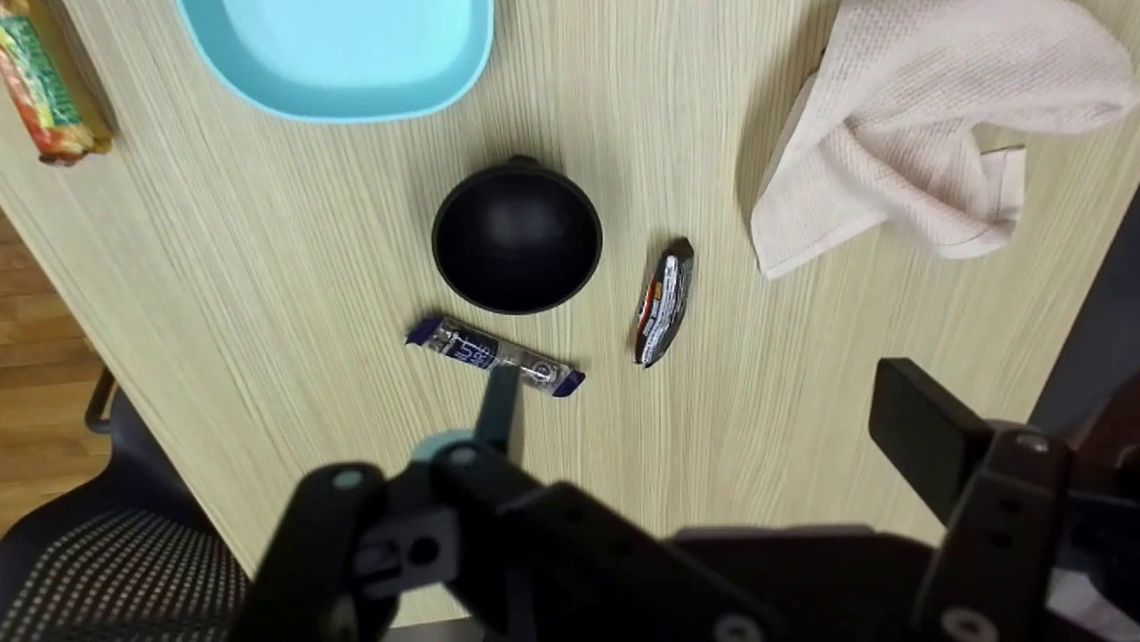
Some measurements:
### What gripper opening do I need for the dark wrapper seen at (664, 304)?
approximately 1.5 in

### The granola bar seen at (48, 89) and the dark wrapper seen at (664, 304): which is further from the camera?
the dark wrapper

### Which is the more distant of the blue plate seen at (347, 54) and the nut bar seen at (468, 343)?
the nut bar

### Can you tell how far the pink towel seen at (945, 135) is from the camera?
approximately 19.5 in

